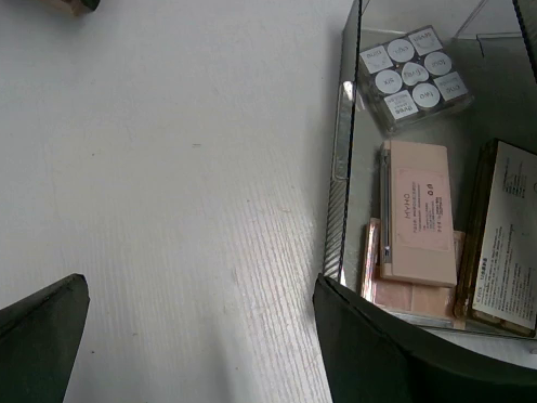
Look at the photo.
lateral delta fingertips to the white printed label at x=512, y=254
(in centimeters) Answer in JSON. Positive means right. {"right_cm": 19.8}
Along the gripper's axis, how far is the white printed label at x=512, y=254 ahead of the jaws (centimeters)? Answer in JSON. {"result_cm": 8.5}
